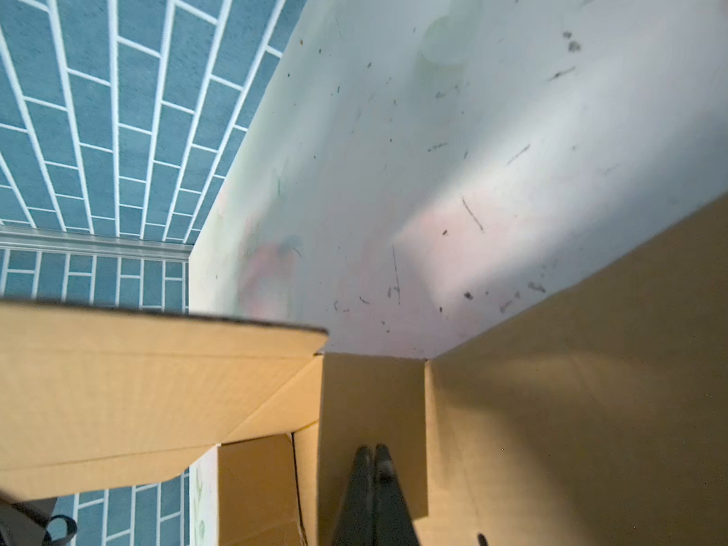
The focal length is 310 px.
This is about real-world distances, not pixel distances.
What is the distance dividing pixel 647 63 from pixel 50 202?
2.520 ft

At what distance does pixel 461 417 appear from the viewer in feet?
0.40

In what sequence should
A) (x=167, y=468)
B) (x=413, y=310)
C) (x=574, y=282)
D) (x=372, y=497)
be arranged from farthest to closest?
1. (x=167, y=468)
2. (x=413, y=310)
3. (x=574, y=282)
4. (x=372, y=497)

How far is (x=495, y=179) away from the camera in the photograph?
12.0 cm

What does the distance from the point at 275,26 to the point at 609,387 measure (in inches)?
15.50

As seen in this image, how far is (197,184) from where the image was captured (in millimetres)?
543

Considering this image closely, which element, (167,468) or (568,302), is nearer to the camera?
(568,302)

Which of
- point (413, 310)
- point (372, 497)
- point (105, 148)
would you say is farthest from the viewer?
point (105, 148)

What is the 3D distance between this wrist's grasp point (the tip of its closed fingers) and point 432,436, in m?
0.05

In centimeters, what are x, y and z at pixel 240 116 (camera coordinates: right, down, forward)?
(-16.7, -19.6, 42.1)

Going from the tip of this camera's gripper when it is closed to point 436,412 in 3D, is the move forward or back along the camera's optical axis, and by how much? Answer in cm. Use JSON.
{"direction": "forward", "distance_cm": 4.0}

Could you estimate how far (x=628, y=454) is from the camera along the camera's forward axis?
0.08 metres

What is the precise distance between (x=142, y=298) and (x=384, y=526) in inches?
31.73

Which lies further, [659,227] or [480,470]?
[480,470]

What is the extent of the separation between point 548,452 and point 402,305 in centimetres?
8.0

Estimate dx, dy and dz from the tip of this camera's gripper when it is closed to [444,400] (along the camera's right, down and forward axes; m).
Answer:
(0.034, -0.003, 0.037)

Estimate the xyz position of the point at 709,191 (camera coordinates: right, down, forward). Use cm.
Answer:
(8.4, -1.8, 7.5)

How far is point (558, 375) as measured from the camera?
0.10 meters

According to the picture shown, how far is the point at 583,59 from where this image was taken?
9.9cm

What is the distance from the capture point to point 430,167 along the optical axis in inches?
5.81

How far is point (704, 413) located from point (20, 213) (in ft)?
2.82

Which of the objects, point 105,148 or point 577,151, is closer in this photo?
point 577,151

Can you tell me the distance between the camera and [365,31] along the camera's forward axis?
0.653 feet

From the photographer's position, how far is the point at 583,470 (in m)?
0.09

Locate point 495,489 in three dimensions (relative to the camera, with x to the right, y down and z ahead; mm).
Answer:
(48, 74, 110)

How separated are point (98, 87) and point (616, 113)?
49.0 centimetres

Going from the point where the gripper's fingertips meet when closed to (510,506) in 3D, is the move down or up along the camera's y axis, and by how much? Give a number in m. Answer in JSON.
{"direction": "down", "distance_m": 0.023}
